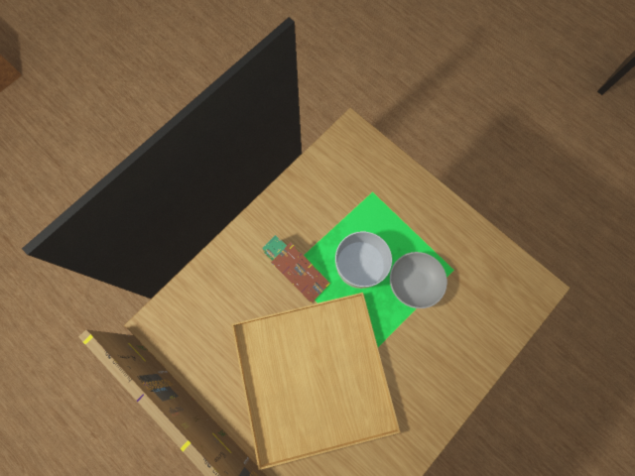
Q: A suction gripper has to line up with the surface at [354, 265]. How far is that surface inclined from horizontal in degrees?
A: About 0°.
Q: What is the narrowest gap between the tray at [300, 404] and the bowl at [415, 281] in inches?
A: About 2.6 inches.
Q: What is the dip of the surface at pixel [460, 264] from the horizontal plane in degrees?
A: About 0°.
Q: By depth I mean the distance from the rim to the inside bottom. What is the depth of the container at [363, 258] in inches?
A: About 2.5 inches.
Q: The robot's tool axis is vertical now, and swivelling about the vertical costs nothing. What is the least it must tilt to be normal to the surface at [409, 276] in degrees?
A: About 1°.
